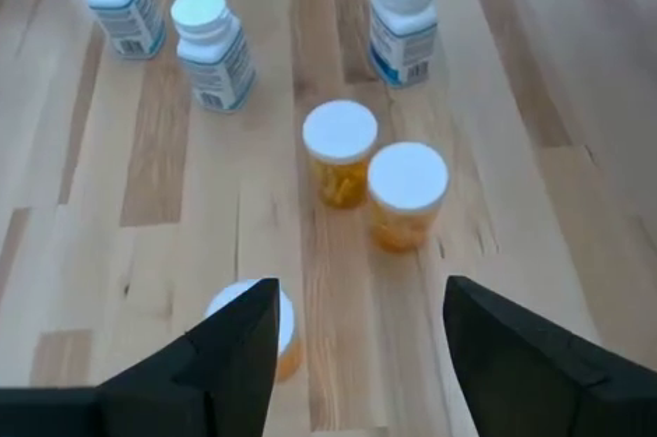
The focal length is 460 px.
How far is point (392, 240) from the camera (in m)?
0.294
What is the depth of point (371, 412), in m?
0.263
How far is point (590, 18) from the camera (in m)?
0.395
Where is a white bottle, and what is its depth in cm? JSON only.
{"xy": [213, 52], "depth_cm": 32.5}
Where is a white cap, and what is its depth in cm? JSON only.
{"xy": [340, 122], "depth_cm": 27.9}
